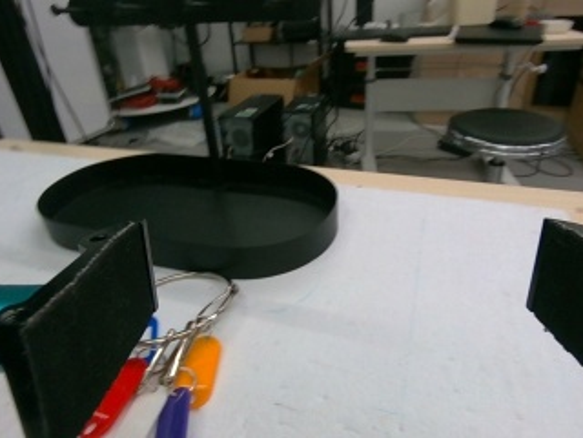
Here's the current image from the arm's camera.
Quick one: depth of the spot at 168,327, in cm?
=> 27.1
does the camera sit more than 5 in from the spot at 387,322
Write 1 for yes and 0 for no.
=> 1
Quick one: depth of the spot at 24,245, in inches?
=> 14.6
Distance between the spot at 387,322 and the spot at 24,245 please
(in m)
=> 0.334
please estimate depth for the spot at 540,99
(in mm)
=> 2300
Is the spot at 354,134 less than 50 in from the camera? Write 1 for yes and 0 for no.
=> 0
